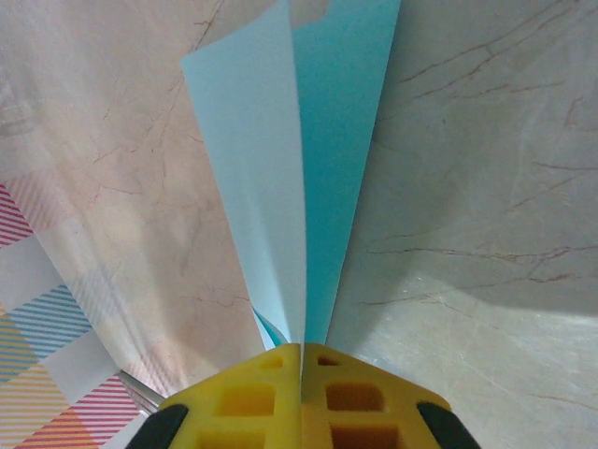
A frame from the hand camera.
<question>Depth estimate for the spot at pixel (x=369, y=156), please. Reply in plain English.</question>
<answer>Along the camera's viewing axis, the spot at pixel (x=369, y=156) is 9.3 centimetres out.</answer>
<question>Depth estimate for the spot at pixel (x=407, y=253), please. Reply in plain English.</question>
<answer>Along the camera's viewing axis, the spot at pixel (x=407, y=253) is 9.9 centimetres out.</answer>
<question>Depth estimate for the spot at pixel (x=480, y=24), please. Reply in plain English.</question>
<answer>Along the camera's viewing axis, the spot at pixel (x=480, y=24) is 6.6 centimetres out.</answer>
